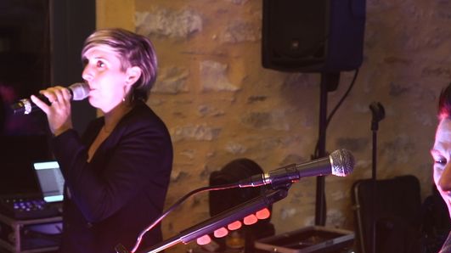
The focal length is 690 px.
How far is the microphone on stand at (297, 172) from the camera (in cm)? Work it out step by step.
Endpoints: (238, 187), (354, 158)
Actual size ≈ 25.6 cm
Size in pixels = sqrt((354 - 238)^2 + (187 - 158)^2) = 120 px
Distance from the camera = focal length * actual size / size in pixels = 690 * 25.6 / 120 = 147.2 cm
